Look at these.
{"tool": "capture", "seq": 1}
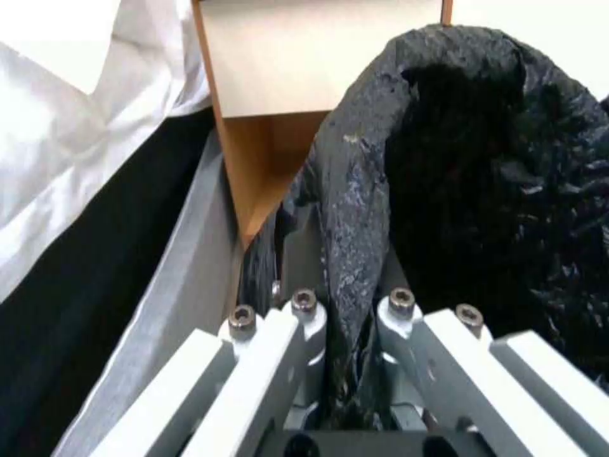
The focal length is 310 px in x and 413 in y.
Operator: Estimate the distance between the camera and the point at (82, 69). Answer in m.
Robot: 0.214
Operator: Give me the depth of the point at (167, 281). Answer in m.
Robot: 0.452
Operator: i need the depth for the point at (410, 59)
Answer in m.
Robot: 0.149
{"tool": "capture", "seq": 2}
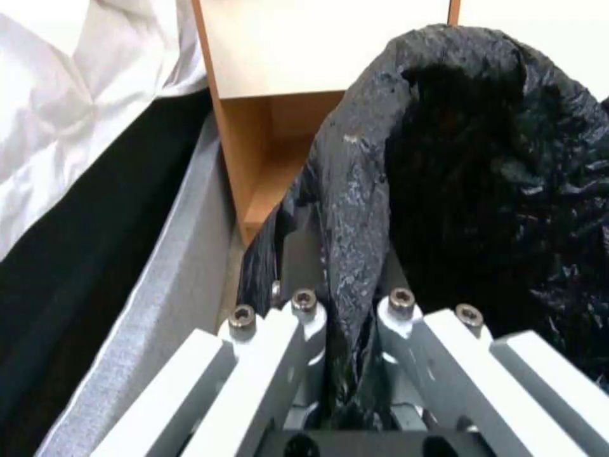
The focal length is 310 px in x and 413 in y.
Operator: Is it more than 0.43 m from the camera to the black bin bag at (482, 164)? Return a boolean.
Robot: False
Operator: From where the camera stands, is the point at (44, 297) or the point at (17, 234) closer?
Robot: point at (17, 234)
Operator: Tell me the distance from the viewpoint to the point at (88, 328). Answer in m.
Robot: 0.350
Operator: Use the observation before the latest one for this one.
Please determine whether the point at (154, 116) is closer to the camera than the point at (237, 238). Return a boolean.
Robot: True
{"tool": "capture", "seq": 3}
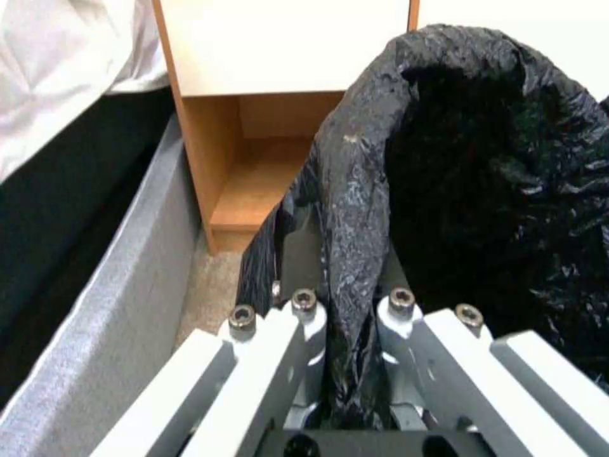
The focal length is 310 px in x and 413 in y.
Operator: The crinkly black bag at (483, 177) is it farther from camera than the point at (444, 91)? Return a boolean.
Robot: True
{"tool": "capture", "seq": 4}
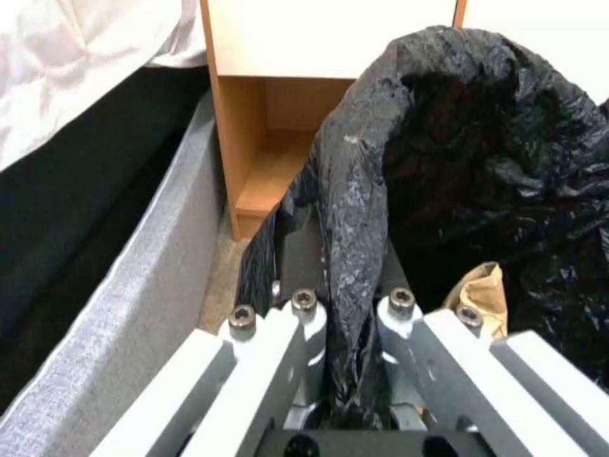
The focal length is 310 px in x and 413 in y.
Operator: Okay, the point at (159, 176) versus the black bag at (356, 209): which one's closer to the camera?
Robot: black bag at (356, 209)
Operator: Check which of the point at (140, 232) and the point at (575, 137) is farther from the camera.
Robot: point at (140, 232)
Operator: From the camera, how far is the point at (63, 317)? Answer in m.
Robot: 0.318
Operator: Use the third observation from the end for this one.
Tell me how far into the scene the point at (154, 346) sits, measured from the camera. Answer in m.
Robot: 0.378
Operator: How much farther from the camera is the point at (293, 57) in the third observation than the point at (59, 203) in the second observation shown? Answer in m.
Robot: 0.153
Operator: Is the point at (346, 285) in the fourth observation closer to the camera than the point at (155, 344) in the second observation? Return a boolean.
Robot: True
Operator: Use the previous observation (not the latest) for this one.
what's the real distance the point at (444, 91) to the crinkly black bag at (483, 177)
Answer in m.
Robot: 0.077
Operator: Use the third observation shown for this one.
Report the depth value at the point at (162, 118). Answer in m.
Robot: 0.619
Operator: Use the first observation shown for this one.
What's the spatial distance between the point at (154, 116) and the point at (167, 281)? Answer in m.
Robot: 0.179
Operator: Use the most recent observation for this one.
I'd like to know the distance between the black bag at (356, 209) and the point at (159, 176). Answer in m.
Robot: 0.471
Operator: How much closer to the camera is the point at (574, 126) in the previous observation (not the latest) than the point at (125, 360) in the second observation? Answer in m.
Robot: 0.172
